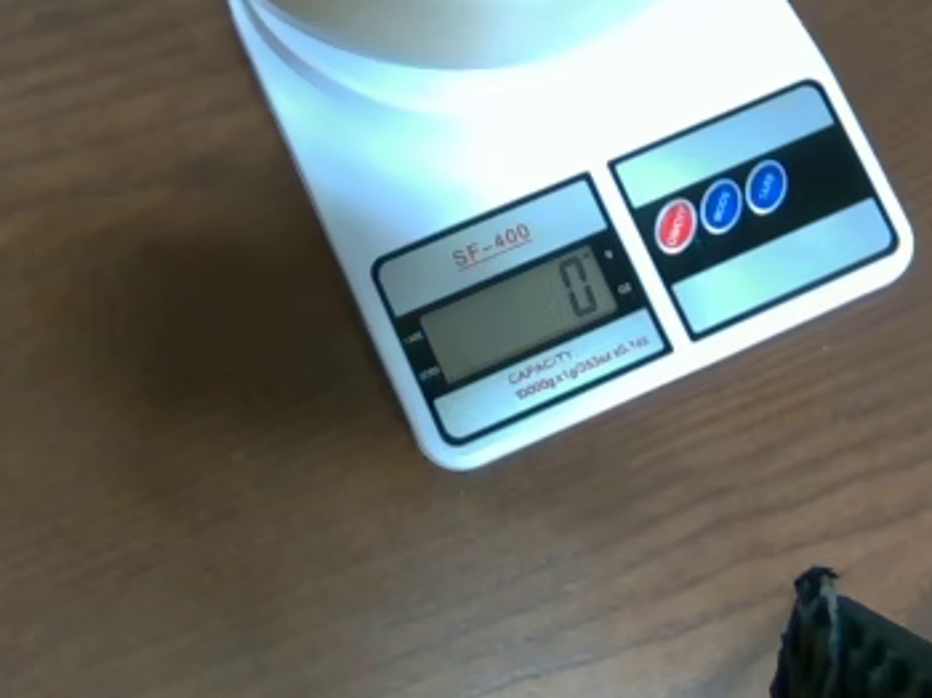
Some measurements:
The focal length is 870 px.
Question: How much should the hand move in the plane perpendicular to the gripper's axis to point right at the blue TARE button at pixel (768,179)? Reply in plain English.
Answer: Shift it 10.9 cm to the right and 0.5 cm up.

Question: How much lateral travel brings the tool tip in line with the scale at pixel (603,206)? Reply in plain English.
Answer: For the scale: 6.2 cm to the right.

Question: Could you work out how far sideways the hand must move to line up with the grey display? Reply in plain English.
Answer: Something like 4.8 cm to the right.

Question: How far does the TCP still need to travel forward to reach the level of the blue TARE button at pixel (768,179)? Reply in plain English.
Answer: Around 16.7 cm forward.

